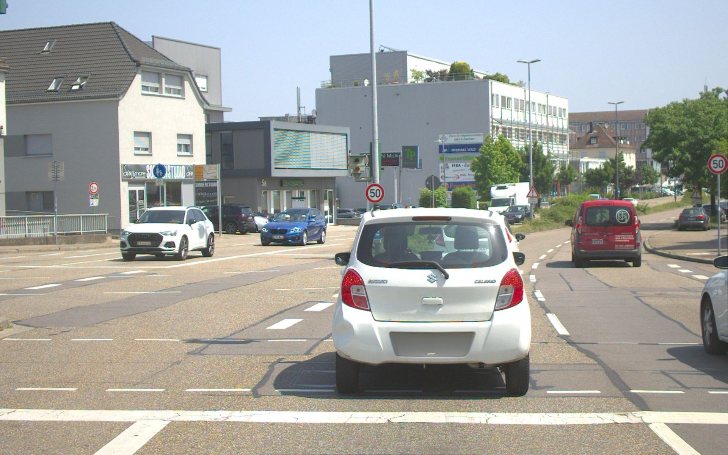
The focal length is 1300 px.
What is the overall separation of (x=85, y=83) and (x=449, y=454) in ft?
223

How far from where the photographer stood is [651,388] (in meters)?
11.2

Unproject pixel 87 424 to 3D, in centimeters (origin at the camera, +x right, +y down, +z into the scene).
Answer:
(-198, 145, 937)

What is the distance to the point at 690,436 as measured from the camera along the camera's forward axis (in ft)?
28.9

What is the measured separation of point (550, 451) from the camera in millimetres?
8236

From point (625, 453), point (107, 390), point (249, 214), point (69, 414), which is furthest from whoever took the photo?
point (249, 214)

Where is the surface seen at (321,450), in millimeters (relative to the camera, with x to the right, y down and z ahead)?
(-258, 1454, 8358)

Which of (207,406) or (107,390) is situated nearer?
(207,406)

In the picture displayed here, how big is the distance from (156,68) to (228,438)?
67309 millimetres

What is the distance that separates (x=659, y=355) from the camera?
13829 mm

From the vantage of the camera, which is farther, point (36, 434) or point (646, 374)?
point (646, 374)

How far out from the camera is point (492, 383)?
10.3m

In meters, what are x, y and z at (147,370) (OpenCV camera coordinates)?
(-2.04, 1.39, 12.36)

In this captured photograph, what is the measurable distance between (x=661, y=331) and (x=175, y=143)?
61918mm

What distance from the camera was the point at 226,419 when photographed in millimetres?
9548

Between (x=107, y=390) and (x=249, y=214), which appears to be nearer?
(x=107, y=390)

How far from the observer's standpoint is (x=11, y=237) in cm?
5187

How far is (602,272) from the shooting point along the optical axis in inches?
1227

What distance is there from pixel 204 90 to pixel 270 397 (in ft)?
230

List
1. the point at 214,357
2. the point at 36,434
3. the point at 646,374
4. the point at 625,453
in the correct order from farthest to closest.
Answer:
the point at 214,357
the point at 646,374
the point at 36,434
the point at 625,453

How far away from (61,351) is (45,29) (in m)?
68.6

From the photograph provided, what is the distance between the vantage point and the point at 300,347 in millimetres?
14363

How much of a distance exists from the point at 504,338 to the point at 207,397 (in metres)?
2.49
